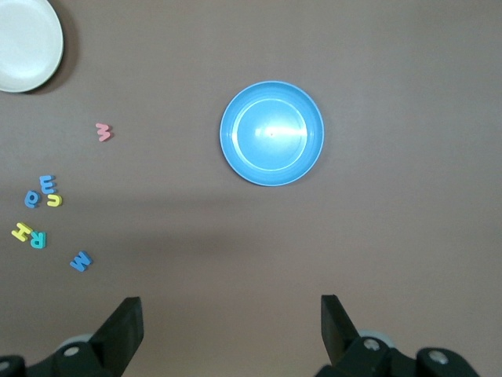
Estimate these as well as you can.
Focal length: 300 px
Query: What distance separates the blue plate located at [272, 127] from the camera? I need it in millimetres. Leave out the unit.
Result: 590
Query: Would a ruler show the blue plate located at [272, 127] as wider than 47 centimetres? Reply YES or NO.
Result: NO
